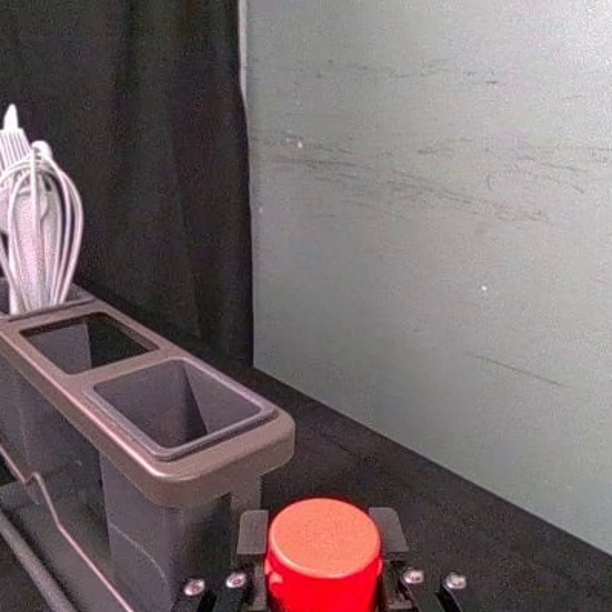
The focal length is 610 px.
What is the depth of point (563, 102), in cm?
61.3
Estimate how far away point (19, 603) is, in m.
0.340
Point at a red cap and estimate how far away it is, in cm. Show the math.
Position in the image: (325, 566)
Opposite edges: (265, 571), (382, 571)
Apparent span = 382 - 265 = 117 px
Real span ≈ 2.7 cm
Distance = focal length * real span / apparent span = 610 * 2.7 / 117 = 14.1 cm
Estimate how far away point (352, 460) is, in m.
0.468
